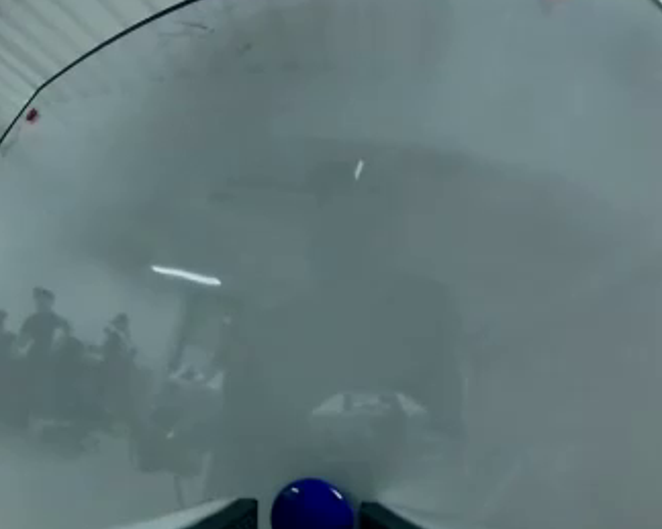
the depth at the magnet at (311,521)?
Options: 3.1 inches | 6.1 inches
3.1 inches
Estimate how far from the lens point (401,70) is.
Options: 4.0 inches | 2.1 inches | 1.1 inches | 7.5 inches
7.5 inches
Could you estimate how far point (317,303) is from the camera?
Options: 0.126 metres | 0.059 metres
0.126 metres
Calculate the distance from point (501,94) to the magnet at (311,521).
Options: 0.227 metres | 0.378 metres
0.227 metres
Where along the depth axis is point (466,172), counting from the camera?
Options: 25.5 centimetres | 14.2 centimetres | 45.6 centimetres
14.2 centimetres
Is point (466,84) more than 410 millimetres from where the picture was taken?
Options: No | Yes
No
